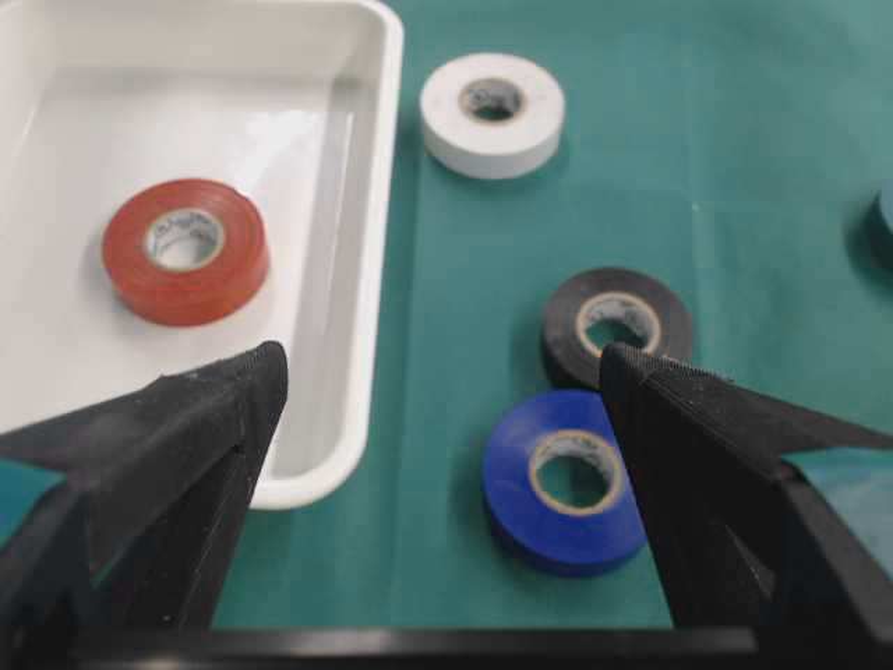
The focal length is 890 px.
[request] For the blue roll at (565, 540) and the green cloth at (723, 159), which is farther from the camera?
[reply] Looking at the blue roll at (565, 540) and the green cloth at (723, 159), the one further back is the green cloth.
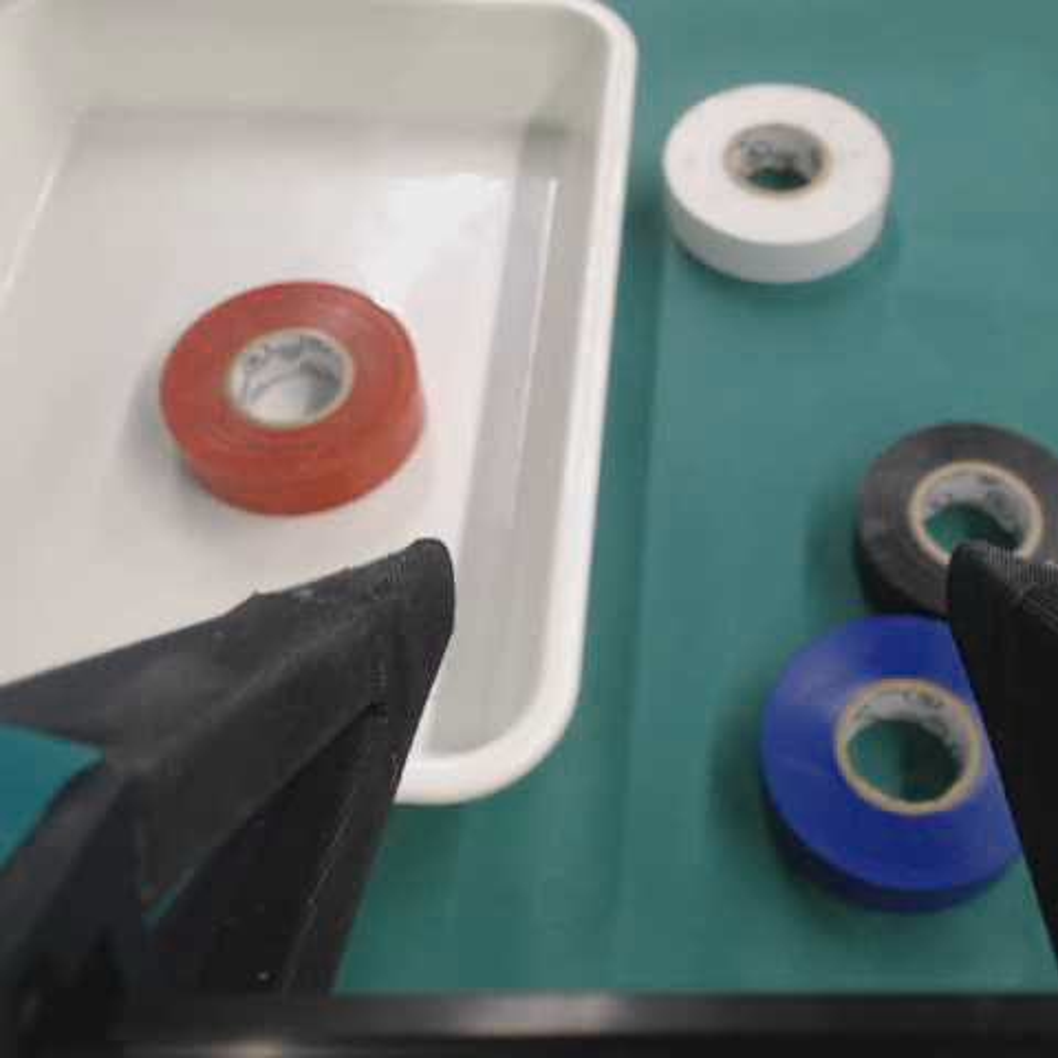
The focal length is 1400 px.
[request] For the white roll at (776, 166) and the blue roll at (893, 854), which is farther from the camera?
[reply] Looking at the white roll at (776, 166) and the blue roll at (893, 854), the one further back is the white roll.
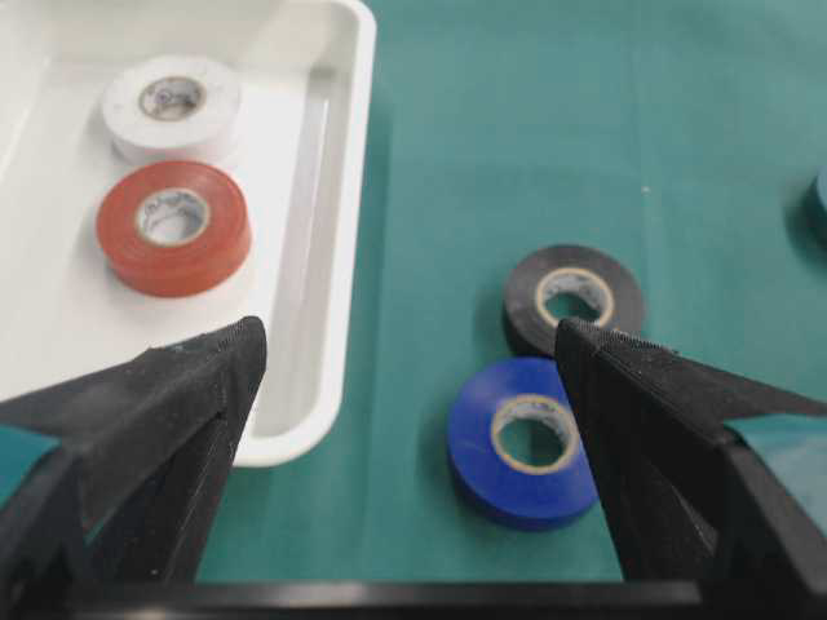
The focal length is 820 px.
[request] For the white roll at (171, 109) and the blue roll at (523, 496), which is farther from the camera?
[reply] Looking at the white roll at (171, 109) and the blue roll at (523, 496), the one further back is the white roll.
